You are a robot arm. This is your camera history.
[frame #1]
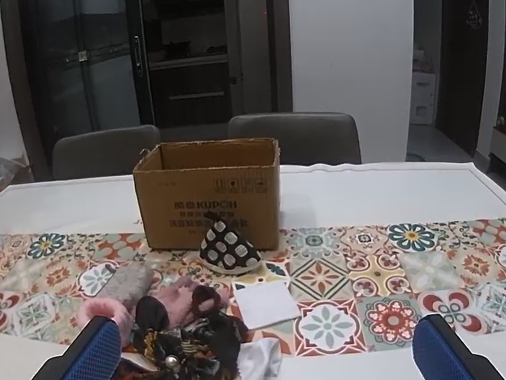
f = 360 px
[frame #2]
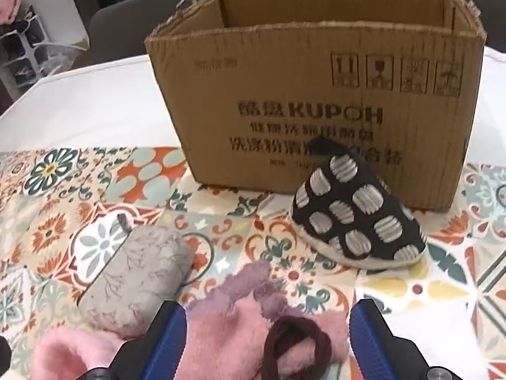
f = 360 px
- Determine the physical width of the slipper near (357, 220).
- The slipper near (357, 220) is roughly 8.9cm across.
